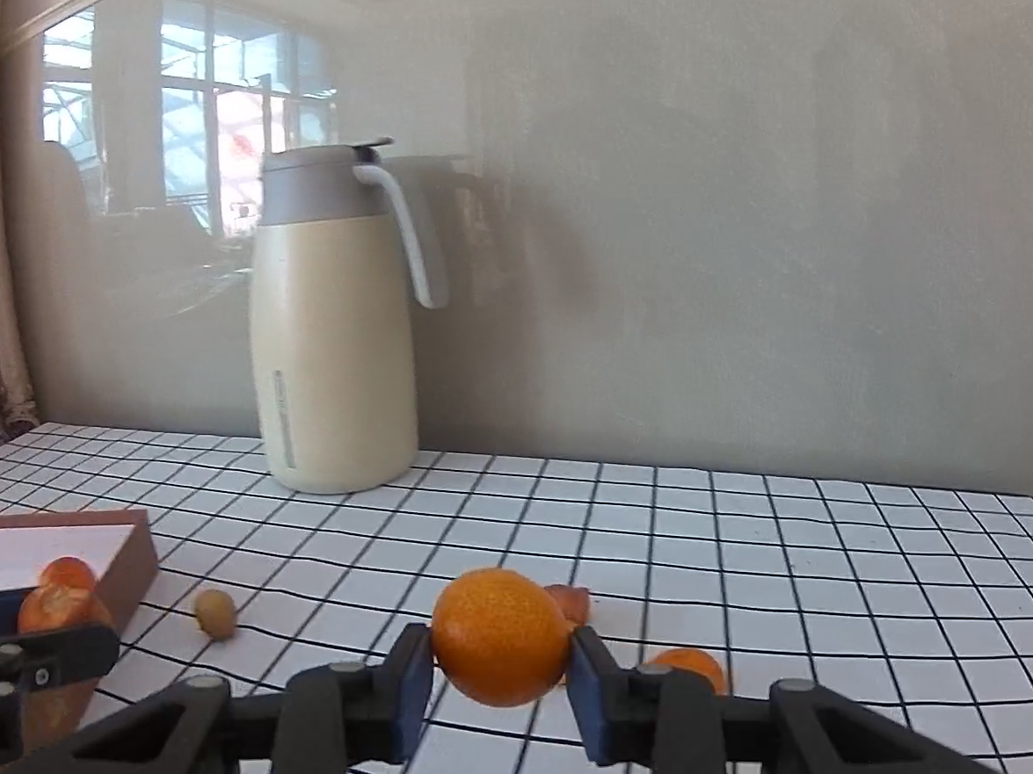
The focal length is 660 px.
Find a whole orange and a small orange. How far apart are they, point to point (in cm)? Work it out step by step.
Whole orange: at (498, 632), depth ≈ 13.4 cm
Small orange: at (74, 569), depth ≈ 35.2 cm
Gap in the image plane ≈ 27.1 cm
Depth gap = 35.2 − 13.4 = 21.8 cm
Distance = √(gap in the image plane² + depth gap²) = √(27.1² + 21.8²) = 34.8 cm
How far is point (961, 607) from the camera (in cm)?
34.7
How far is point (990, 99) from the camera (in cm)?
37.5
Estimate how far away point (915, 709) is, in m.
0.275
